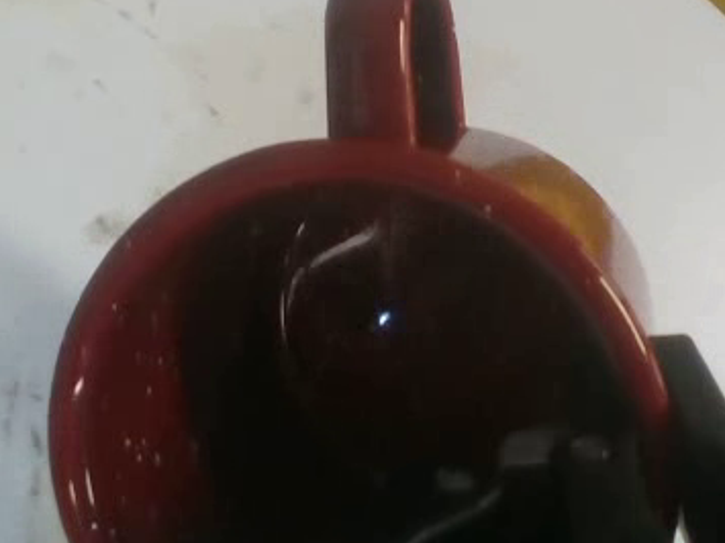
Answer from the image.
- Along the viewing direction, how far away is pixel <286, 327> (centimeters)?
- 23.3 centimetres
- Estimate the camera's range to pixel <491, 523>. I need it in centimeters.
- 13.6 centimetres
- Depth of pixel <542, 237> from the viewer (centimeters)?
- 15.8 centimetres
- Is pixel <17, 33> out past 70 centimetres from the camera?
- No
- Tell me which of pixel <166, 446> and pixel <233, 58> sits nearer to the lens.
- Pixel <166, 446>
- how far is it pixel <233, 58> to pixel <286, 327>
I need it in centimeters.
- 22.2 centimetres
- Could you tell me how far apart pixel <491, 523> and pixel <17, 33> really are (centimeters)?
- 31.1 centimetres
